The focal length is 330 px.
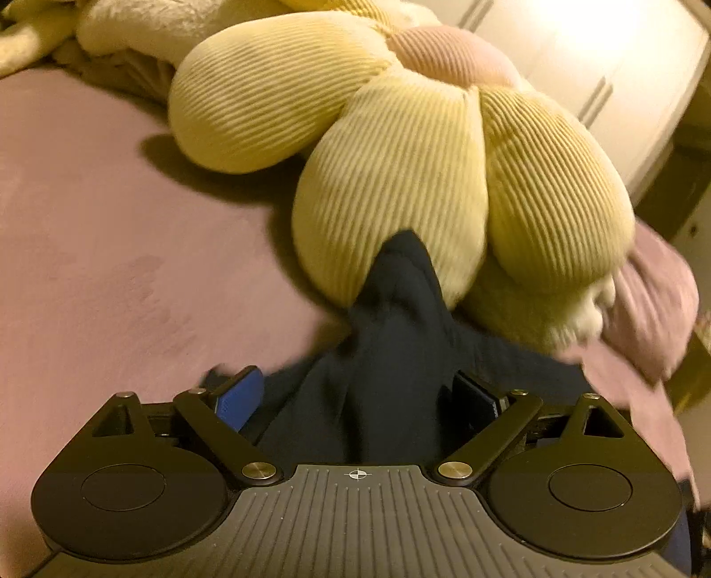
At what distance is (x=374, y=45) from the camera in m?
0.224

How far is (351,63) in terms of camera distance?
21.3 centimetres

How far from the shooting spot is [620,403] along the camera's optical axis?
1.080 ft

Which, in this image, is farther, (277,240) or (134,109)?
(134,109)

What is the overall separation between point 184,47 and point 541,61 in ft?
5.838

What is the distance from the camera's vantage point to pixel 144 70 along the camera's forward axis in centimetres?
30.9

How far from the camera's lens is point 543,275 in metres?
0.218

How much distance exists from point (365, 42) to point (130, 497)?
1.018ft

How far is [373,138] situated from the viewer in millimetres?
214

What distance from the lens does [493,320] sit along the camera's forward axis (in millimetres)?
264

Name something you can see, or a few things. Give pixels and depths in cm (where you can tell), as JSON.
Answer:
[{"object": "dark navy garment", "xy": [391, 355]}, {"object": "yellow ribbed flower cushion", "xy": [400, 169], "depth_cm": 20.7}]

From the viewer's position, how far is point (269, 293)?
213mm

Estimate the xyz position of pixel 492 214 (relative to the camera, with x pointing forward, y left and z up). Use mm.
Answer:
(222, -96, 57)

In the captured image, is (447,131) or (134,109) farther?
(134,109)

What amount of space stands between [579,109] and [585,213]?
5.796 feet

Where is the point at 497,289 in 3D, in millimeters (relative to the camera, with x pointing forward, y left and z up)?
(249, -110, 4)

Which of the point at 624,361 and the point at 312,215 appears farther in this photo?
the point at 624,361
